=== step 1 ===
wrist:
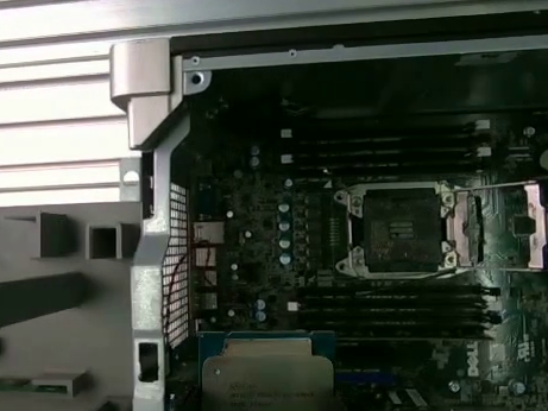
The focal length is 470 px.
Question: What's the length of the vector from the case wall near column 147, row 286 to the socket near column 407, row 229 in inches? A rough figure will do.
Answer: 9 in.

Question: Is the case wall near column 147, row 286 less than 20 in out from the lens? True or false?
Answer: True.

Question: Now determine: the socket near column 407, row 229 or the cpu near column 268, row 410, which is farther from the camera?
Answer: The socket.

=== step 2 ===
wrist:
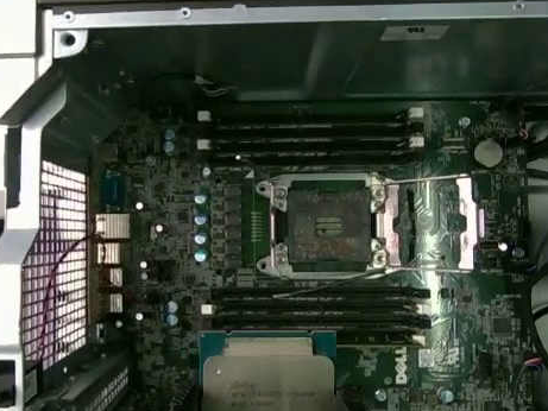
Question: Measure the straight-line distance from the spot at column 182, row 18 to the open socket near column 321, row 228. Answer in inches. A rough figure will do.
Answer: 7 in.

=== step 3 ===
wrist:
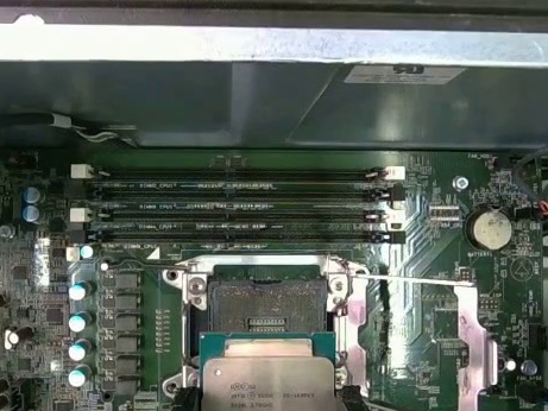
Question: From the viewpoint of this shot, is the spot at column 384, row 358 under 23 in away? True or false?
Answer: True.

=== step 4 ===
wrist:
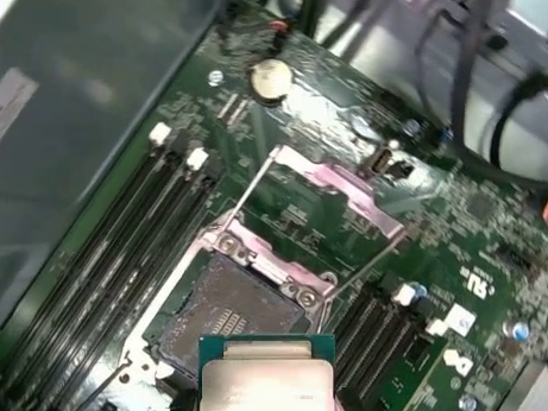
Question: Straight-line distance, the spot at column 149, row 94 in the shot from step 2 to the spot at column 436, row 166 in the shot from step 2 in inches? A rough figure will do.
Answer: 8 in.

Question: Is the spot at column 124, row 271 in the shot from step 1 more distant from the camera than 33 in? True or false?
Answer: False.

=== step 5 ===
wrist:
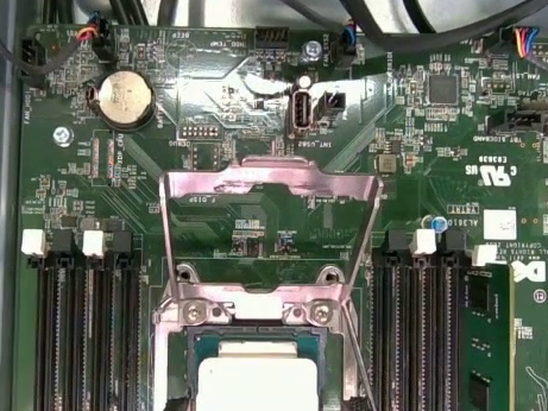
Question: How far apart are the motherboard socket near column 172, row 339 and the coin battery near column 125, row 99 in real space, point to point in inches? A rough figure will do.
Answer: 4 in.

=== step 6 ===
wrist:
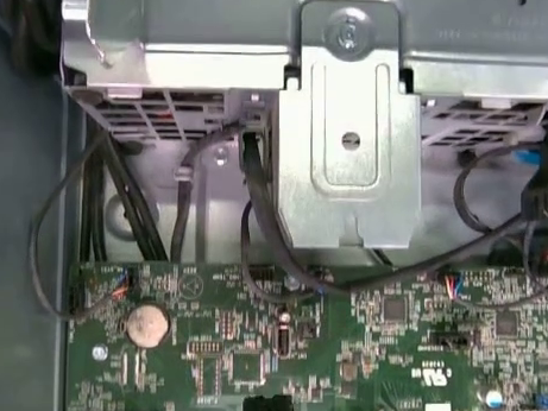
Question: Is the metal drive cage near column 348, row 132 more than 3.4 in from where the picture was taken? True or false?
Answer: True.

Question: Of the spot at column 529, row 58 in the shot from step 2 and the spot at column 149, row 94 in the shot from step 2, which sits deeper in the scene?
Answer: The spot at column 149, row 94 in the shot from step 2.

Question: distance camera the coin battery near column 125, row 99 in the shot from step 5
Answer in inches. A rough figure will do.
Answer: 7 in.

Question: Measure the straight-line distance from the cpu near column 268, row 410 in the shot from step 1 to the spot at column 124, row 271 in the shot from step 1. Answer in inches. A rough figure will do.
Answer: 11 in.

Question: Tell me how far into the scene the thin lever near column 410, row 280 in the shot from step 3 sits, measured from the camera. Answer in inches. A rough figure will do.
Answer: 10 in.

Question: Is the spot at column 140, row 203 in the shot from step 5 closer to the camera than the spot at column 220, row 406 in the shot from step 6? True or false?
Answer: True.

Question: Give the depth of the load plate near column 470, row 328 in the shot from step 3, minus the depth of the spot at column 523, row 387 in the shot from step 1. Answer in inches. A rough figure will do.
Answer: -6 in.

